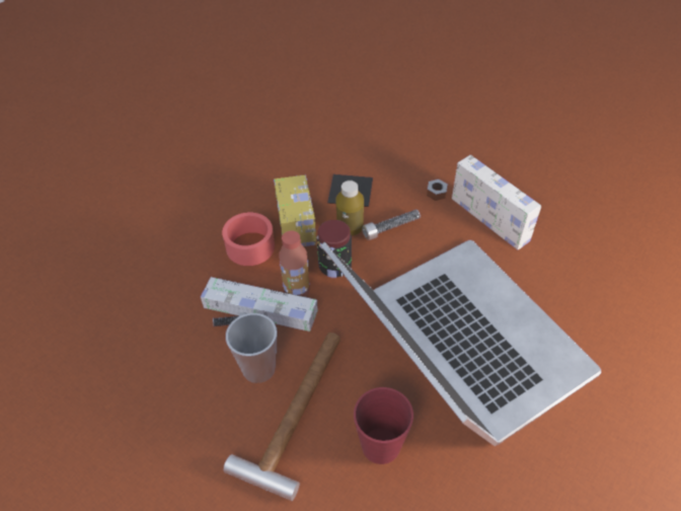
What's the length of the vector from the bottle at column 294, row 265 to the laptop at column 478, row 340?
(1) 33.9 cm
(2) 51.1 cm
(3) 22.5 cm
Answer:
(1) 33.9 cm
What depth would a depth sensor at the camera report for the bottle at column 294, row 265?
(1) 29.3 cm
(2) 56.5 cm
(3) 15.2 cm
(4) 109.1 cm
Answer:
(4) 109.1 cm
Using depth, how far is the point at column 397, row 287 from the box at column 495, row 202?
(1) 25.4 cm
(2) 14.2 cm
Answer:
(1) 25.4 cm
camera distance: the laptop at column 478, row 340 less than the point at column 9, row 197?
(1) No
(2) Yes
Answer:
(2) Yes
